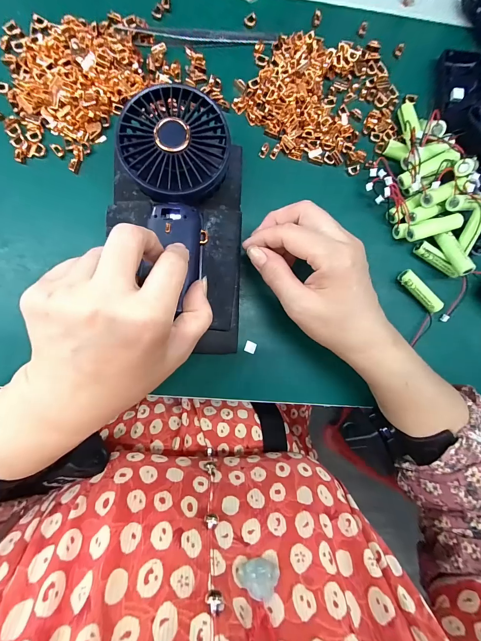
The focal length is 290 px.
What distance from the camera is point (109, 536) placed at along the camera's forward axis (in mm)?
173

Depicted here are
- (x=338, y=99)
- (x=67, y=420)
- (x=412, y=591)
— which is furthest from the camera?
(x=338, y=99)

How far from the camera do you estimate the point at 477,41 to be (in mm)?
304

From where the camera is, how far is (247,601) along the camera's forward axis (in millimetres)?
171

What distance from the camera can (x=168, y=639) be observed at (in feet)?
0.47

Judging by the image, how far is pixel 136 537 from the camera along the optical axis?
180mm

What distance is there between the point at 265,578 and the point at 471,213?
35.3 centimetres

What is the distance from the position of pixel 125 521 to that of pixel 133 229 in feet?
0.59

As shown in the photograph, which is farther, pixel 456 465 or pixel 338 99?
pixel 338 99

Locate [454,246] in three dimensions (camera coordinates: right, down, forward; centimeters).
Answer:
(20.8, -7.2, 27.9)

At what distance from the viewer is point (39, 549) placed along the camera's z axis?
173 millimetres

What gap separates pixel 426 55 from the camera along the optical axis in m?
0.30

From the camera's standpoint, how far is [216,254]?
245 millimetres

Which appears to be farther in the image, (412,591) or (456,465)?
(456,465)

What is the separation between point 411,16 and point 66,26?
34.1cm

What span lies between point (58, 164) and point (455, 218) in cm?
37.8

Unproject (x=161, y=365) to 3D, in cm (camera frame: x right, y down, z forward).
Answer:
(-4.8, 2.8, 17.5)

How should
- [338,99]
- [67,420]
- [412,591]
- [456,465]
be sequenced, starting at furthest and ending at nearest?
[338,99]
[456,465]
[412,591]
[67,420]

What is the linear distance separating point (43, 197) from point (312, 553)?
14.49 inches

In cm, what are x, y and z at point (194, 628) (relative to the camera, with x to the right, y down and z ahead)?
(-2.4, 16.2, 15.1)

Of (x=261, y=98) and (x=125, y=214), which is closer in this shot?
(x=125, y=214)

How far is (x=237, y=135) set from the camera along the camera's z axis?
0.28 metres

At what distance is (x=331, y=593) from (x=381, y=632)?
0.03m
